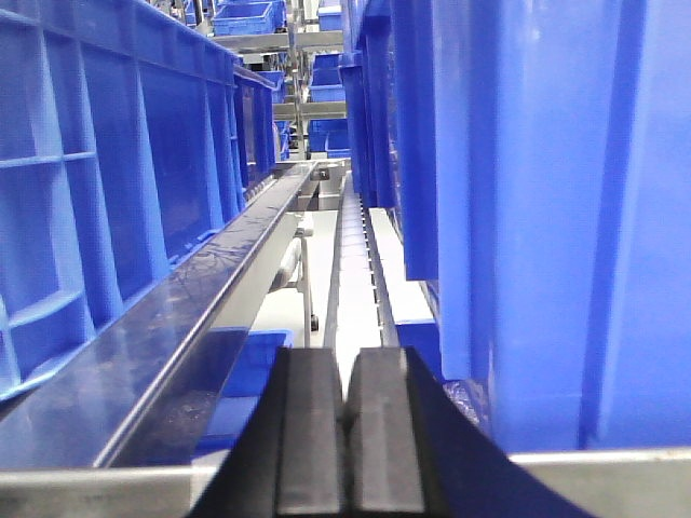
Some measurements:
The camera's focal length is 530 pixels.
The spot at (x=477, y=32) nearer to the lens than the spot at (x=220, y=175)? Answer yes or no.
Yes.
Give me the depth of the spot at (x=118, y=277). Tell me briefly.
Approximately 10.5 inches.
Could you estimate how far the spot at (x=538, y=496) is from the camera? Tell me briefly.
Estimated at 2.5 inches.
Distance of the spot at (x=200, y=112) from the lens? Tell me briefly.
About 17.3 inches.
